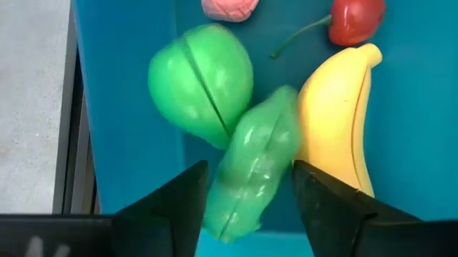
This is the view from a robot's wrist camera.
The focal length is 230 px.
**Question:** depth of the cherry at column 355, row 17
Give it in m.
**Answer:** roughly 0.104 metres

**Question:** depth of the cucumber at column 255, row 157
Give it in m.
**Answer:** roughly 0.101 metres

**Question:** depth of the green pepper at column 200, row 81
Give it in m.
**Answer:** roughly 0.090 metres

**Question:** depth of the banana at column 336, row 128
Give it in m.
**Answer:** roughly 0.098 metres

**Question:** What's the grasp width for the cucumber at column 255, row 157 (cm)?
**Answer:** roughly 2.8 centimetres

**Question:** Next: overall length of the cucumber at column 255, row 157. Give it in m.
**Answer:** roughly 0.082 metres

